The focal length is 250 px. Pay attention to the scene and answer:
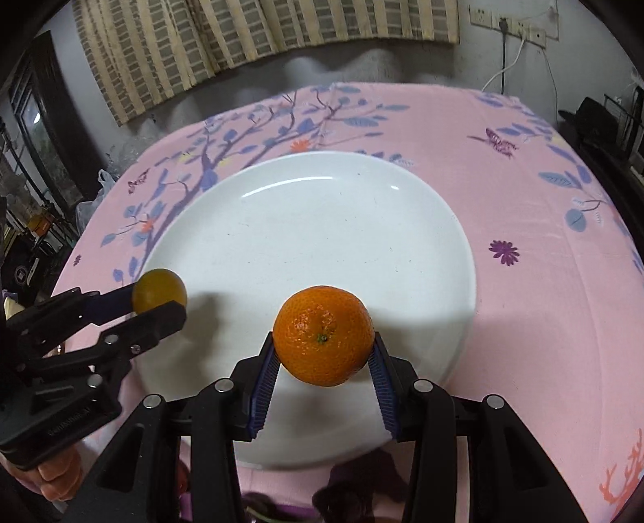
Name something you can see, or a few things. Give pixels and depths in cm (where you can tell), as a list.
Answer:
- pink cloth (546, 283)
- plate (425, 241): 16.7 cm
- curtain (241, 34)

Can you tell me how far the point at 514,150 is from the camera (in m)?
0.229

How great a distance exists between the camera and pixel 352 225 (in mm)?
199

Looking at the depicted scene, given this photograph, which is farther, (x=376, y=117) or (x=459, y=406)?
(x=376, y=117)

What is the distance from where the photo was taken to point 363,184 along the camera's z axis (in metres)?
0.211

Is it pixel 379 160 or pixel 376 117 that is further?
pixel 376 117

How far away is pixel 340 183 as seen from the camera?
22.1cm

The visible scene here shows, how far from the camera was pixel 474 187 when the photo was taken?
0.670 feet

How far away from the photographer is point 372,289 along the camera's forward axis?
16.5cm

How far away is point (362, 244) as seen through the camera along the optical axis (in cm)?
18.7

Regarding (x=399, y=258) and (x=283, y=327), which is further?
(x=399, y=258)

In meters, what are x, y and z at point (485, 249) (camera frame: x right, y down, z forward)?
(0.126, -0.011, 0.164)

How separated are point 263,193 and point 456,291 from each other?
0.193m

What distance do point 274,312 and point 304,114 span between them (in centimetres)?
32.1

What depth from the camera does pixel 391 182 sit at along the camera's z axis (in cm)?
19.5

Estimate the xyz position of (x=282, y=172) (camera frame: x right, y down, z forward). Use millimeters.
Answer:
(-40, -89, 239)

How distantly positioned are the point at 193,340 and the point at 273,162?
182 millimetres

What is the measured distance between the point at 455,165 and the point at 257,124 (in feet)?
1.040
